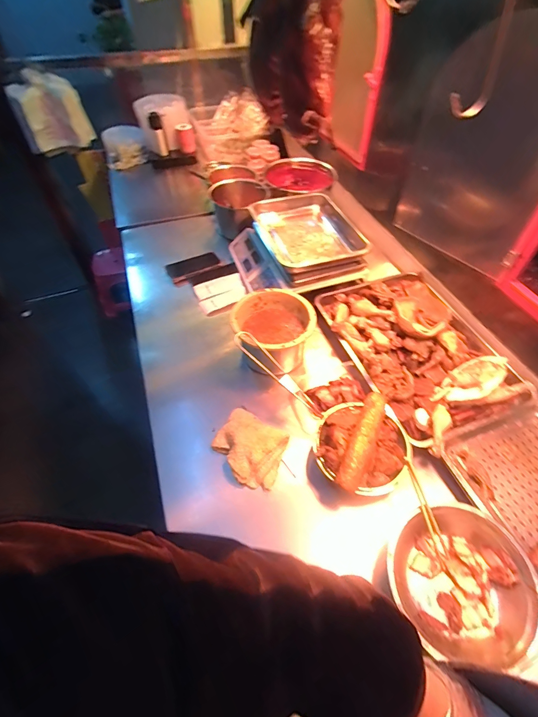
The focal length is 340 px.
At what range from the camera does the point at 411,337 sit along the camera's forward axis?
2.734ft

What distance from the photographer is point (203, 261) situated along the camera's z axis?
46.19 inches

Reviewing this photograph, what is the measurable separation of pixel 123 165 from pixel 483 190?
5.105 ft

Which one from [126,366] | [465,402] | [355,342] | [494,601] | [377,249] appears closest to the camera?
[494,601]

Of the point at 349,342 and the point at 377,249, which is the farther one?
the point at 377,249

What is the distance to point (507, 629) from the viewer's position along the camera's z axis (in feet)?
1.641

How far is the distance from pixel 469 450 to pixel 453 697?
0.431 meters

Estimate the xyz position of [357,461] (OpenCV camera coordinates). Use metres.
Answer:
(0.160, 0.185, 0.607)

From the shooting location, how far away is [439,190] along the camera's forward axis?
1.149 meters

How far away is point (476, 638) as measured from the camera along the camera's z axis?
20.10 inches

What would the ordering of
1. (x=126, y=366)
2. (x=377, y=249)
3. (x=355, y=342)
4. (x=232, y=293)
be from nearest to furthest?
(x=355, y=342) < (x=232, y=293) < (x=377, y=249) < (x=126, y=366)

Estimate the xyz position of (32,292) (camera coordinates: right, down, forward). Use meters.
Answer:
(-1.578, -0.443, 2.390)

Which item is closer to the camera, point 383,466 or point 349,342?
point 383,466

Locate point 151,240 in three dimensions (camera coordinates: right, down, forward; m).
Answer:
(-0.436, -0.440, 1.314)

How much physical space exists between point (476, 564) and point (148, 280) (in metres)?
1.112

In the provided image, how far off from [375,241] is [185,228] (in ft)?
2.542

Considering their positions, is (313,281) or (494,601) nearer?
(494,601)

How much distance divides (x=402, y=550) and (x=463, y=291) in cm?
75.9

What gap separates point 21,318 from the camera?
7.621ft

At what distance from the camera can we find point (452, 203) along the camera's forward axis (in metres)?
1.153

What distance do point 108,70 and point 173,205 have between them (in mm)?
568

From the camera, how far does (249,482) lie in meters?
0.673

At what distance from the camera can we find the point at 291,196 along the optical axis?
3.882 feet
